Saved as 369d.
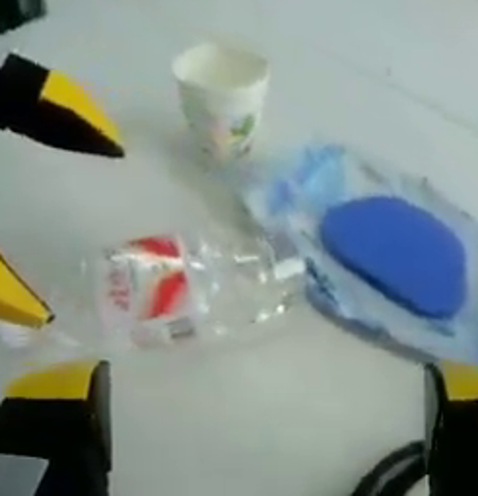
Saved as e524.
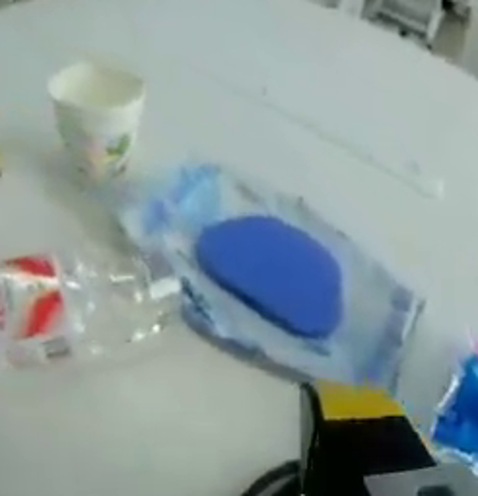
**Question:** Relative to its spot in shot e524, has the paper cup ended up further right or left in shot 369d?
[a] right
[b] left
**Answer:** [a]

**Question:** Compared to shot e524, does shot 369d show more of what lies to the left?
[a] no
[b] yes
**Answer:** [b]

